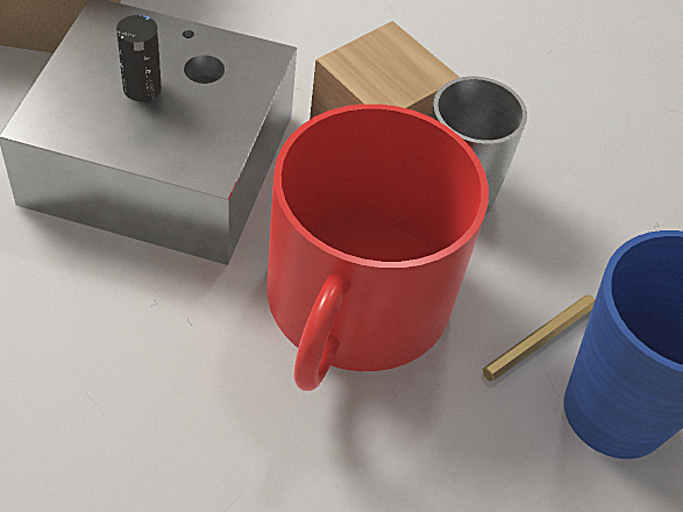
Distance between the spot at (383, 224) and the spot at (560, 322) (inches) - 3.9 inches
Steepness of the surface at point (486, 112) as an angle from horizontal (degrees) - 89°
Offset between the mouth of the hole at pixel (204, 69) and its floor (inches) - 0.5 inches
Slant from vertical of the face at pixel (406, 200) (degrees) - 0°
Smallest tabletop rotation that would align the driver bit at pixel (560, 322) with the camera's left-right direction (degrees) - 40°
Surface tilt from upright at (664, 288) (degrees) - 7°
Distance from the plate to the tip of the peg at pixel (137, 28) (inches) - 1.5 inches
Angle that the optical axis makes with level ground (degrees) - 53°
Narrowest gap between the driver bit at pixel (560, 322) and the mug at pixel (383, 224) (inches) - 1.0 inches
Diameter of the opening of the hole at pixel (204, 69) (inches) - 0.8 inches
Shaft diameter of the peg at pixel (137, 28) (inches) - 0.7 inches
